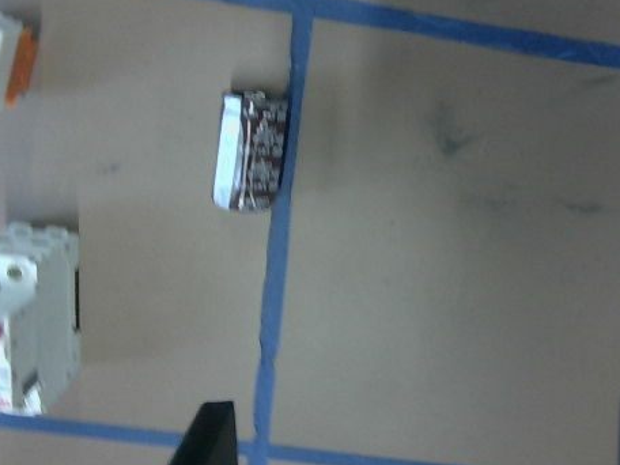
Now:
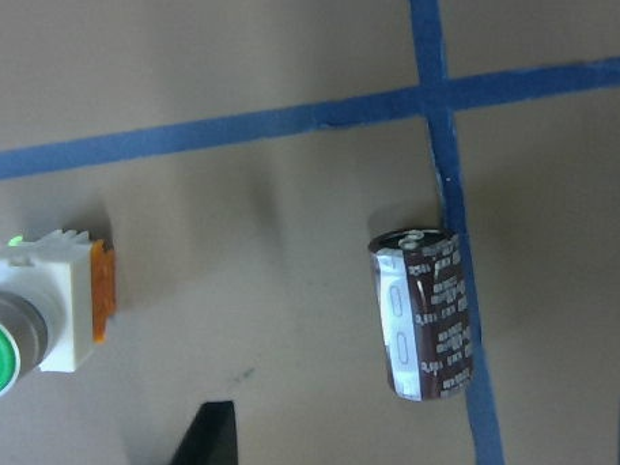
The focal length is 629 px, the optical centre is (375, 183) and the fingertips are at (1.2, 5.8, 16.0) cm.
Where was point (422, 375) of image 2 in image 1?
[233, 190]
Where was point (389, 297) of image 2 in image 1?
[227, 130]
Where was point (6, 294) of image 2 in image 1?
out of view
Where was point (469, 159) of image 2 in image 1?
[315, 55]
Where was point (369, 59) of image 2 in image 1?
out of view
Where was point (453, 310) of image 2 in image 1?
[267, 152]
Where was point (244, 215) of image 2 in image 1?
[142, 46]
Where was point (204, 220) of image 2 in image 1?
[112, 41]
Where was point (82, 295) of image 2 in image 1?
[5, 62]
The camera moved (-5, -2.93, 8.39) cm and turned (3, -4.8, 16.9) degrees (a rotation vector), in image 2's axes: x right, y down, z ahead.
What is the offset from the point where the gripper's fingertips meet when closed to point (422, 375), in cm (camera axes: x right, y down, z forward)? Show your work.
In image 1: (233, 190)
Lens distortion: small
With the camera's turn undone = (233, 190) rotated by (-3, 4.8, -16.9) degrees = (299, 255)
Parallax in x = 299 - 422 = -123 px
Pixels from centre = 299 - 375 = -76 px
Depth = (focal length * move right - pixels from centre * move ahead) / parallax = (629 * (-5) - (-76) * 8.39) / (-123) = (-3145 - (-637.64)) / (-123) = -2507.36 / (-123) = 20.4 cm
Right of the camera = (x - centre x) * depth / focal length = (422 - 375) * 20.4 / 629 = 1.5 cm
Down from the camera = (y - centre y) * depth / focal length = (375 - 183) * 20.4 / 629 = 6.2 cm
From the fingertips = (right, down, depth) - fingertips = (1.5, 6.2, 20.4) - (1.2, 5.8, 16.0) = (0.3, 0.4, 4.4) cm
Between the fingers? no
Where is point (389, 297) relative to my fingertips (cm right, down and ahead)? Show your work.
In image 1: (227, 130)
Lens distortion: small
With the camera's turn undone = (227, 130) rotated by (-3, 4.8, -16.9) degrees = (277, 200)
Parallax in x = 277 - 389 = -112 px
Pixels from centre = 277 - 375 = -98 px
Depth = (focal length * move right - pixels from centre * move ahead) / parallax = (629 * (-5) - (-98) * 8.39) / (-112) = (-3145 - (-822.22)) / (-112) = -2322.78 / (-112) = 20.7 cm
Right of the camera = (x - centre x) * depth / focal length = (389 - 375) * 20.7 / 629 = 0.5 cm
Down from the camera = (y - centre y) * depth / focal length = (297 - 183) * 20.7 / 629 = 3.8 cm
From the fingertips = (right, down, depth) - fingertips = (0.5, 3.8, 20.7) - (1.2, 5.8, 16.0) = (-0.7, -2.0, 4.7) cm
Between the fingers? no
